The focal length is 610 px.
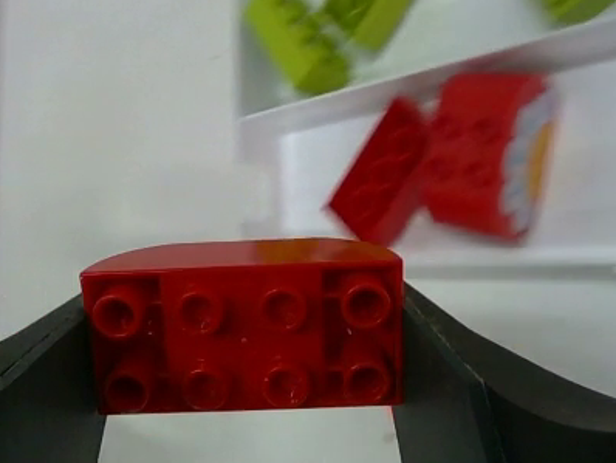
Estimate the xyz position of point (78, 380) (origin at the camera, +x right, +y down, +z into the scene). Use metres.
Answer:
(-0.043, 0.028, 0.113)

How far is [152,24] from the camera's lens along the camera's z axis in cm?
41.4

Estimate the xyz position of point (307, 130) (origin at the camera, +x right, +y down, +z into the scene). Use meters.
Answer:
(-0.001, -0.052, 0.317)

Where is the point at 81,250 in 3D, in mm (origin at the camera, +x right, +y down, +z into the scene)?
(-177, 14, 469)

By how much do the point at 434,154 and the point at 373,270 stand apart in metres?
0.120

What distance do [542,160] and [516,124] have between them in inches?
1.03

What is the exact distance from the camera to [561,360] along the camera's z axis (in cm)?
24.1

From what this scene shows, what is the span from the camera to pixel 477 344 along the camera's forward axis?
0.335ft

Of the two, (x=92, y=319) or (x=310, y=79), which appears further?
(x=310, y=79)

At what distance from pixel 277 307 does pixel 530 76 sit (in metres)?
0.151

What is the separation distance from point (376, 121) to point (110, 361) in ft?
0.562

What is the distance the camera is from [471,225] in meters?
0.231

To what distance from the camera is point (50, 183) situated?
504mm

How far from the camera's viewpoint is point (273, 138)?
0.331 m

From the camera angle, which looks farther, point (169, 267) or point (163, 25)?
point (163, 25)

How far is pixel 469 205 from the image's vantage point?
0.223m

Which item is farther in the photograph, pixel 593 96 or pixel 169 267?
pixel 593 96

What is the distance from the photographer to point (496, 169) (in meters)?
0.218

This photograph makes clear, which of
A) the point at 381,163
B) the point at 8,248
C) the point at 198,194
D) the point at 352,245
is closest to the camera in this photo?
the point at 352,245

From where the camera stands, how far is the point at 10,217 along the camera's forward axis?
553mm

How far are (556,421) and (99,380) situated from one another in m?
0.090

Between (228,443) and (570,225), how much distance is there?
22.9 centimetres

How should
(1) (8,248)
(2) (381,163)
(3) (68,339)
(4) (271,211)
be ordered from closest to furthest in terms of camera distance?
1. (3) (68,339)
2. (2) (381,163)
3. (4) (271,211)
4. (1) (8,248)
